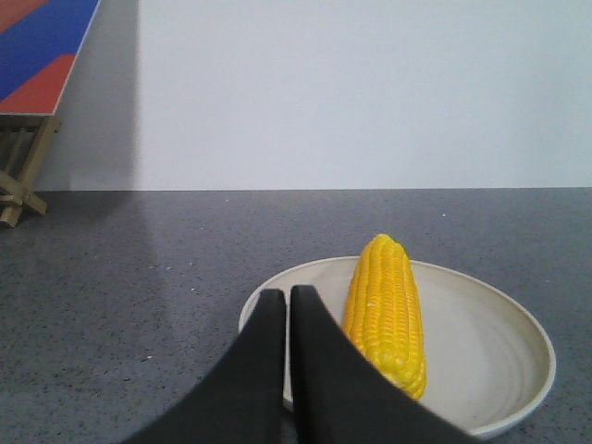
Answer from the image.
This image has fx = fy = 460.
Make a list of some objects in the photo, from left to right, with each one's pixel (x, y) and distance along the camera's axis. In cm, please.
1. wooden folding chair: [24, 141]; 62.3 cm
2. yellow corn cob: [382, 319]; 26.8 cm
3. white plate: [490, 363]; 29.4 cm

